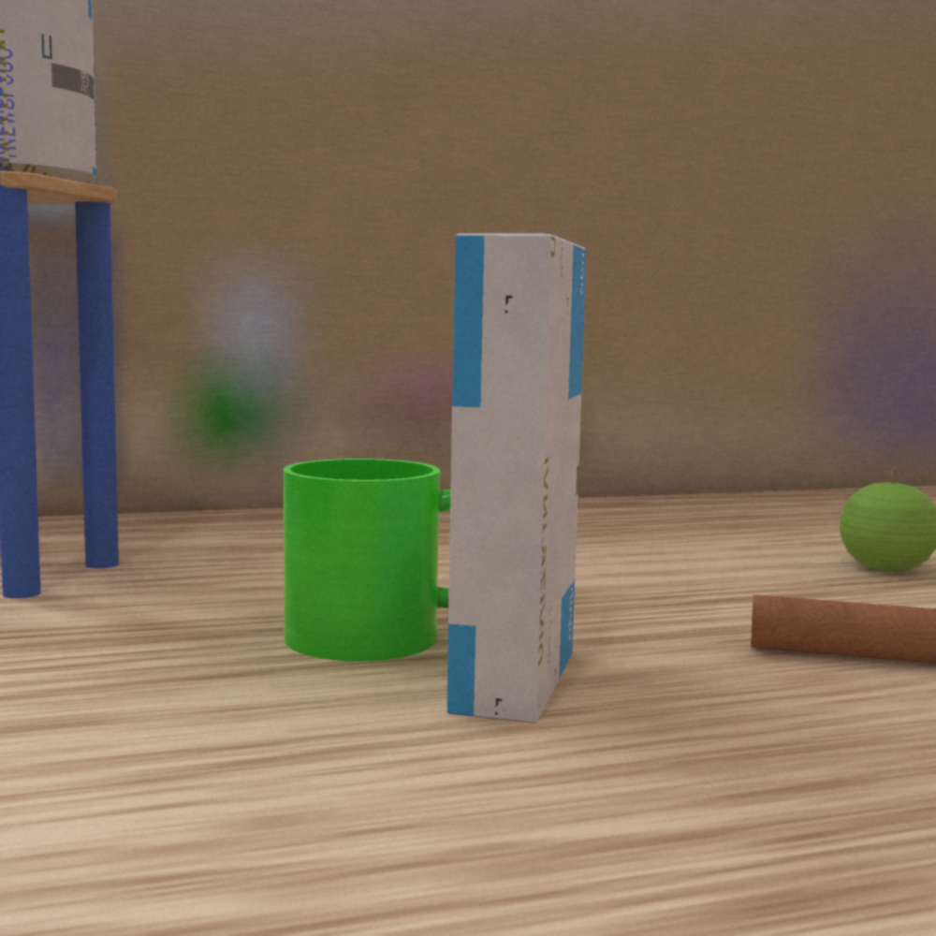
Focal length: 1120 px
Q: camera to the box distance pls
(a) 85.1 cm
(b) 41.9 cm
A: (b)
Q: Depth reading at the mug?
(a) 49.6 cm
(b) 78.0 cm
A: (a)
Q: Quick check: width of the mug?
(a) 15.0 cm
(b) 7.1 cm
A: (b)
